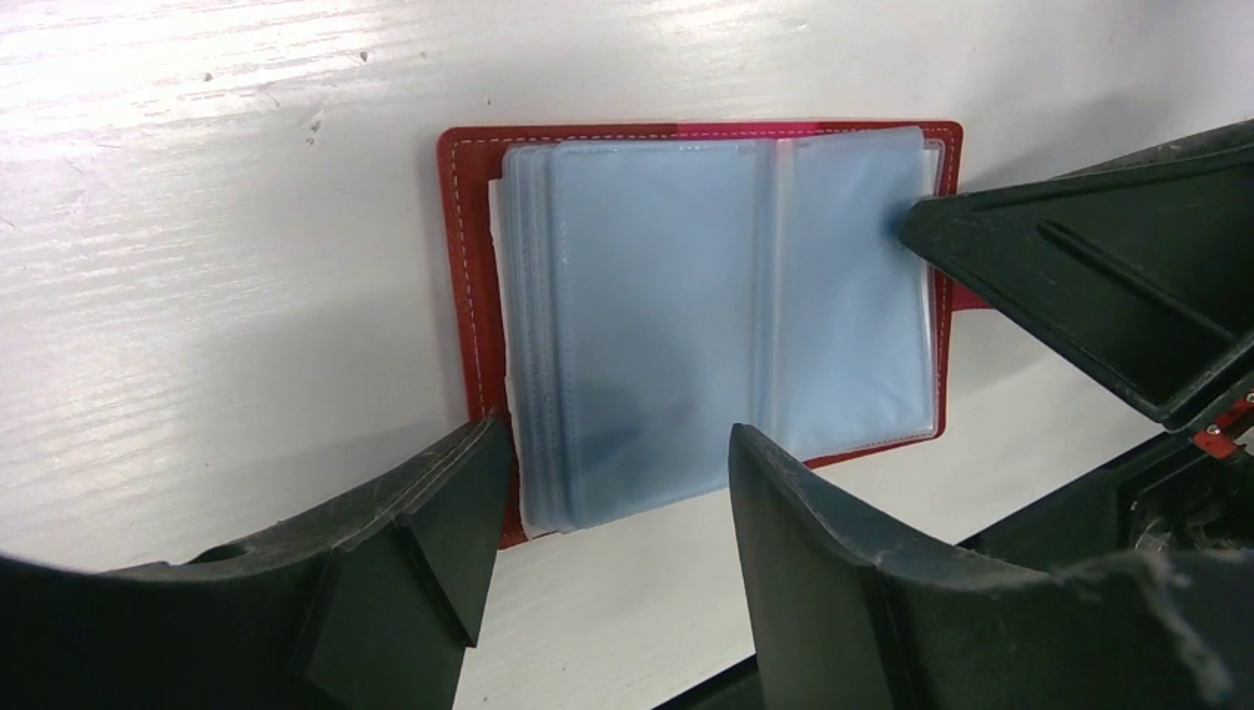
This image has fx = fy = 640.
How wide does the hand have to open to take the card holder @ (720, 295)? around 9.0 centimetres
Give the depth of the card holder @ (720, 295) relative to the camera. around 16.6 centimetres
